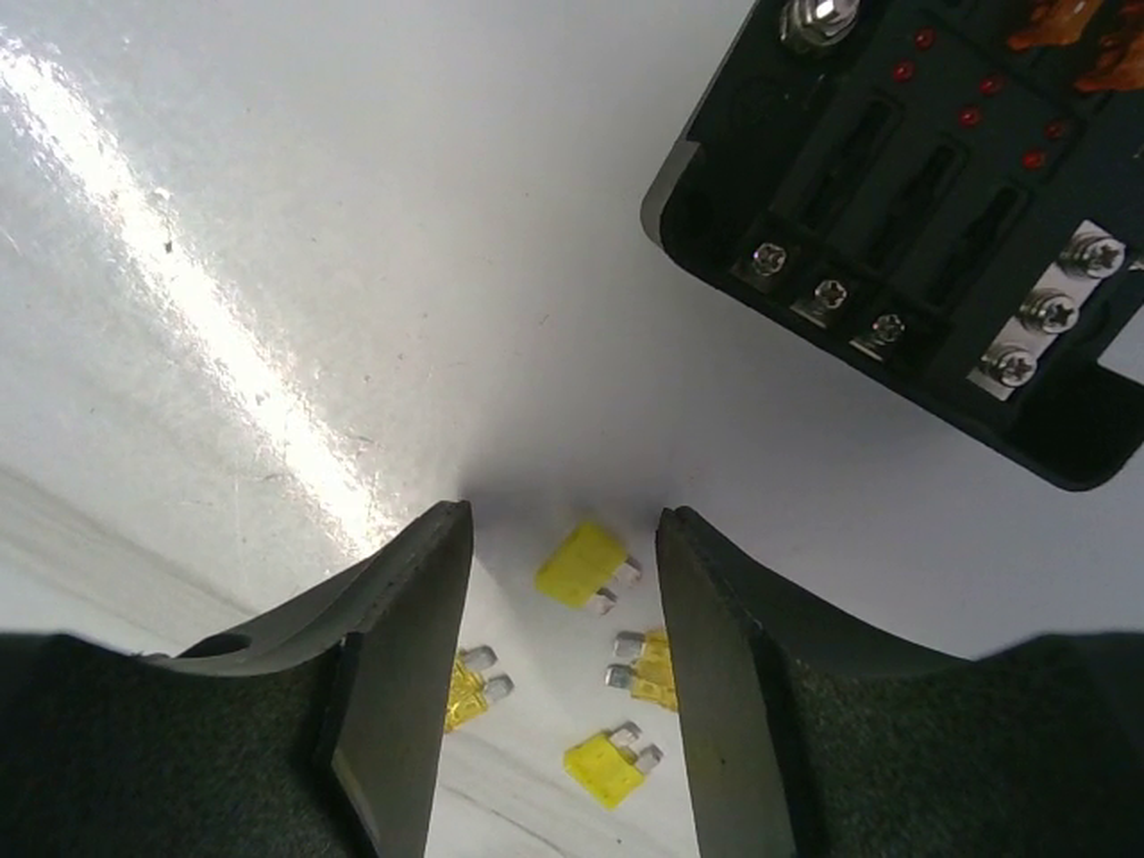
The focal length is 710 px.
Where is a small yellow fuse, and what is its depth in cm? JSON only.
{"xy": [590, 567], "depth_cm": 15.4}
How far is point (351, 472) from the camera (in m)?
0.148
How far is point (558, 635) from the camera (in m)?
0.162
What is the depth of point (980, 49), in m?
0.098
